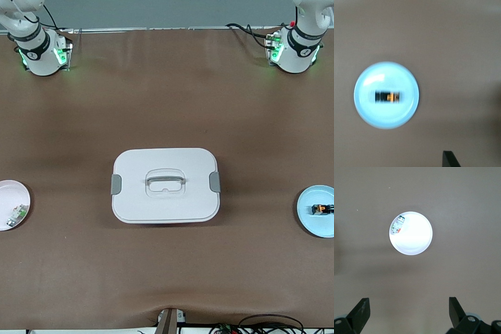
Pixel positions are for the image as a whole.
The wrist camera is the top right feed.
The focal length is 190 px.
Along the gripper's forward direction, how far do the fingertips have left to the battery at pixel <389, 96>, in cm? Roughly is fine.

36

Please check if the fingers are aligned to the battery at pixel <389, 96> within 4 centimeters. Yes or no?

yes

